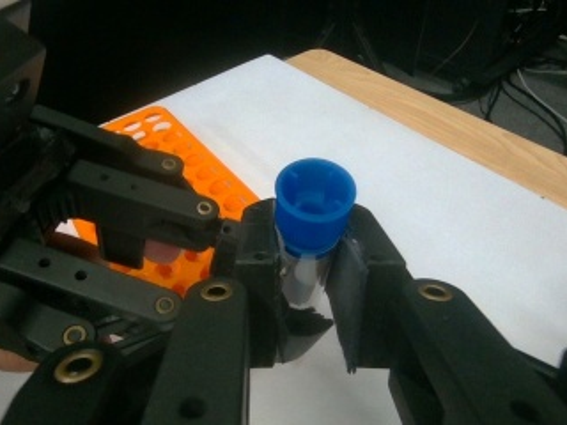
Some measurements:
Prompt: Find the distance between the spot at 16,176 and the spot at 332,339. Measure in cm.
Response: 21.4 cm

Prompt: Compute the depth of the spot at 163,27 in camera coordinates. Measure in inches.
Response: 36.9 in

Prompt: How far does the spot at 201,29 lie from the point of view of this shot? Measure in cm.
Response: 103.5 cm

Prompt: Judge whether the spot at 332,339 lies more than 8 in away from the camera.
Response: yep

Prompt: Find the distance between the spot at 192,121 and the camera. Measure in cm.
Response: 45.8 cm

